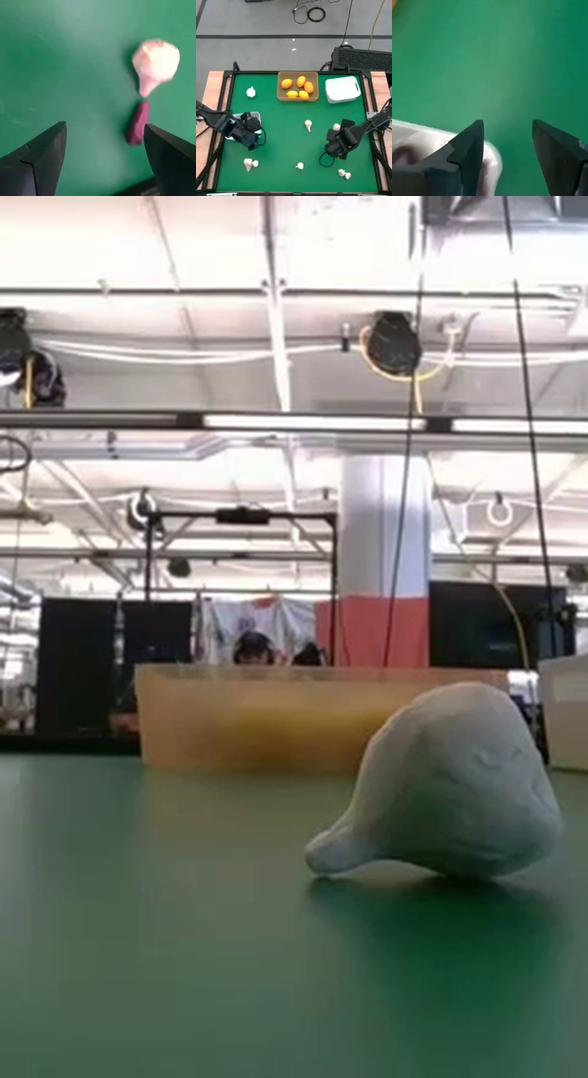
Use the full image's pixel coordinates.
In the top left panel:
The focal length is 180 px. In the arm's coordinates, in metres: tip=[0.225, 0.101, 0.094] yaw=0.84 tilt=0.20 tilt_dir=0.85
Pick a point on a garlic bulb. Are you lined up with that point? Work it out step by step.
Garlic bulb: pixel (154, 61)
Going straight down, the gripper lands at: (83, 86)
Error right in the picture ≈ 0.062 m
Error up in the picture ≈ 0.031 m
Picture right, in the arm's axes = (cos(yaw), sin(yaw)) = (cos(0.84), sin(0.84)) = (0.667, 0.745)
Picture up, in the arm's axes = (-sin(yaw), cos(yaw)) = (-0.745, 0.667)
Move = error right × picture right + error up × picture up = 0.062 × (0.667, 0.745) + 0.031 × (-0.745, 0.667) = (0.018, 0.067) m
Target = tip + move = (0.225, 0.101) + (0.018, 0.067) = (0.243, 0.168) m
Distance to move = √(0.018² + 0.067²) = 0.069 m
Lined up (within 0.02 m)? 0.069 ≥ 0.02, so no
